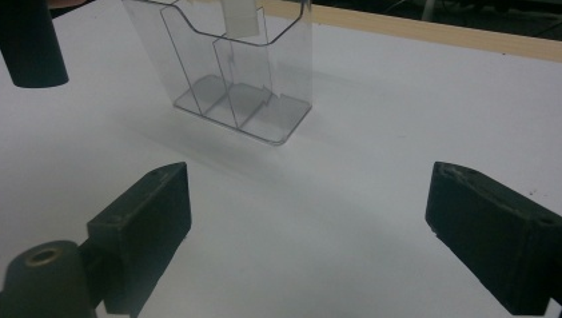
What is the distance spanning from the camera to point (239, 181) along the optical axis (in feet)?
0.702

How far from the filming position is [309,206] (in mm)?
194

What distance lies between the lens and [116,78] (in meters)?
0.325

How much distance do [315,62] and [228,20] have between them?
4.19 inches

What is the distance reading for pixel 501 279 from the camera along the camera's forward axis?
0.222 ft

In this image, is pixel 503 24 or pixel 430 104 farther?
pixel 503 24

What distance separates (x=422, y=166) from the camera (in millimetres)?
206

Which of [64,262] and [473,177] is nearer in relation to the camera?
[64,262]

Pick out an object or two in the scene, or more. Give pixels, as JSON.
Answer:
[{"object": "clear plastic holder", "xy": [228, 72]}]

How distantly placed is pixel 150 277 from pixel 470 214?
0.084m

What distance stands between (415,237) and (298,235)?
2.77 inches

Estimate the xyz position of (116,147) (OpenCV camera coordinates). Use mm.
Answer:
(-142, -10, 250)

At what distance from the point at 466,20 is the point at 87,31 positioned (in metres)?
1.755

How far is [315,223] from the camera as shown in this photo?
18.6 cm

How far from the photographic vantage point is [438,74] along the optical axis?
272mm

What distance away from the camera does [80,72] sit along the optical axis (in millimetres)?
340

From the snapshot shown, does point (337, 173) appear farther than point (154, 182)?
Yes

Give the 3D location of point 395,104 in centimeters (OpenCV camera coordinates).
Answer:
(9.9, -4.7, 25.0)
